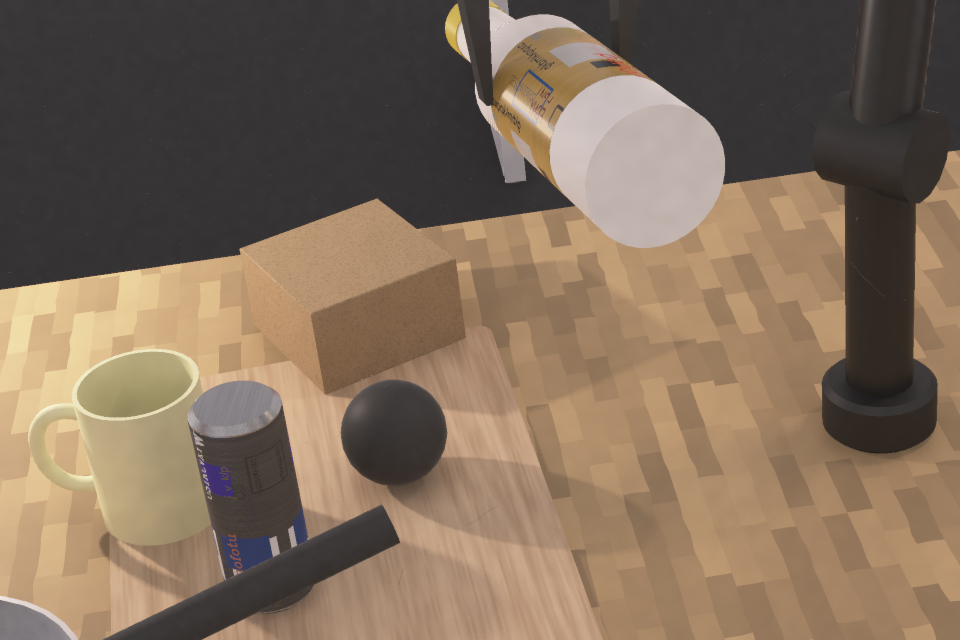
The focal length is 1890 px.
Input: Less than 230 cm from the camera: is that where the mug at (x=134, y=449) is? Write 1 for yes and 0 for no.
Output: 1
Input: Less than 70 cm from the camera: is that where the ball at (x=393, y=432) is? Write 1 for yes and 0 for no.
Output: 0
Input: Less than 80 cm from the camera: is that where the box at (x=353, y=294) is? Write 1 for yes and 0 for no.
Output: 0
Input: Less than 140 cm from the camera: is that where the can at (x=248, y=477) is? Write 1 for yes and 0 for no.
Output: 1
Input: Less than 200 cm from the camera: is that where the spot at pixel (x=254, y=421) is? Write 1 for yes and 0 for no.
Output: 1
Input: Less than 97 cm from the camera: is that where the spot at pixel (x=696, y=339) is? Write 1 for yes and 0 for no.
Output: 0
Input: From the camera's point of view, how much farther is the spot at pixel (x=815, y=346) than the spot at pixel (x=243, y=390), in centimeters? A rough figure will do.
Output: 22 cm
